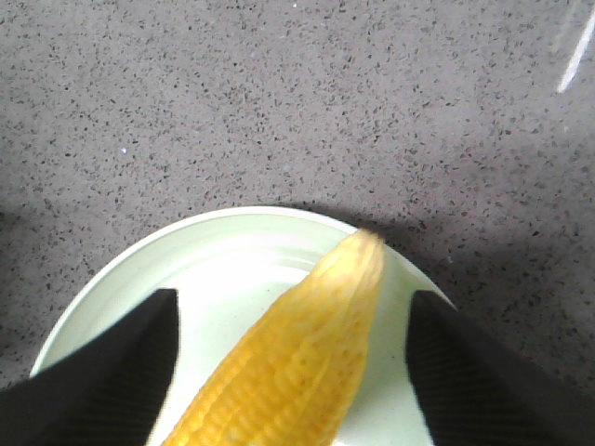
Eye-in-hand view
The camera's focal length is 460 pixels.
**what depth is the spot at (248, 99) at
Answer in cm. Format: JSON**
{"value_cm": 22.4}

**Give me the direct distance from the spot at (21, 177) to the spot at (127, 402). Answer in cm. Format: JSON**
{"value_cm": 21.7}

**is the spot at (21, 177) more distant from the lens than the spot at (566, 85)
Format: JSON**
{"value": true}

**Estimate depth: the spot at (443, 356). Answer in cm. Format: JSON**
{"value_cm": 8.6}

